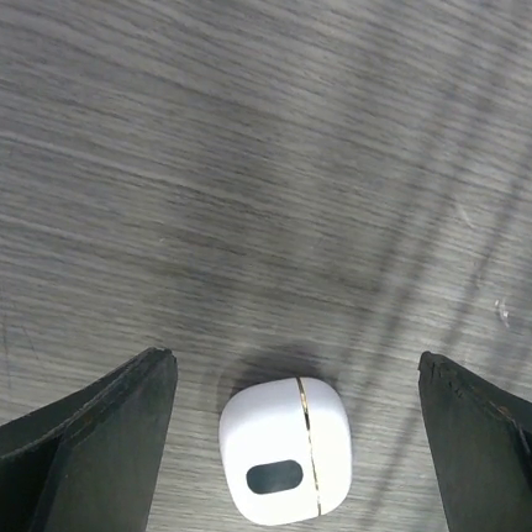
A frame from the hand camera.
Input: How far across, left or right, is the white charging case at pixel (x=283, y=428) from the jaws? Give it in m.
Output: left: 0.005
